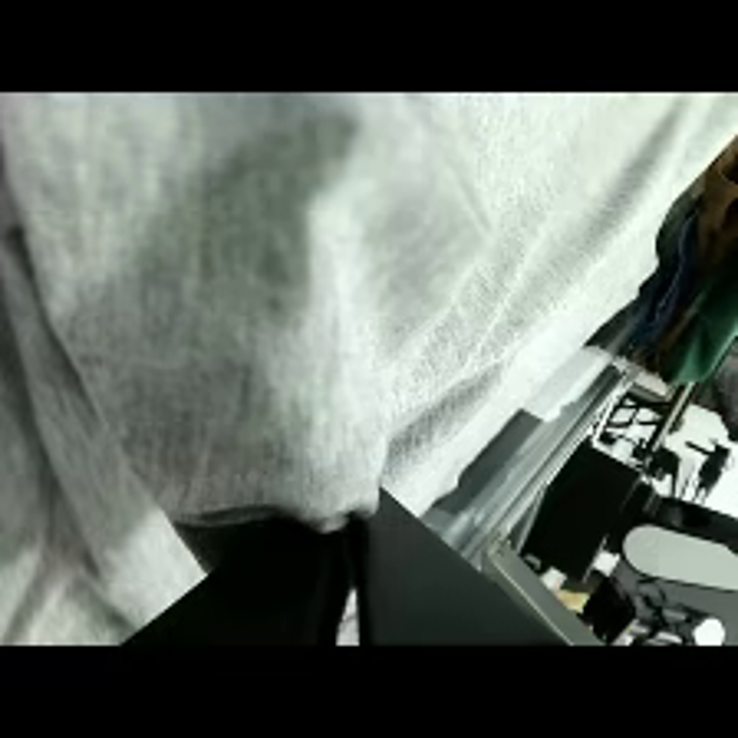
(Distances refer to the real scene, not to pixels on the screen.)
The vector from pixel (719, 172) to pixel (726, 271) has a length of 118 mm.
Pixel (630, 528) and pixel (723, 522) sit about 110 mm from each other.
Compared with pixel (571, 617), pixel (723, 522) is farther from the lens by 157 mm.
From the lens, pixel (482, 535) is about 697 mm away.
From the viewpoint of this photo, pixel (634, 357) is 987 mm away.
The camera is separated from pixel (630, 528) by 782 mm.
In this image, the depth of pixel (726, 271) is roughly 836 mm.
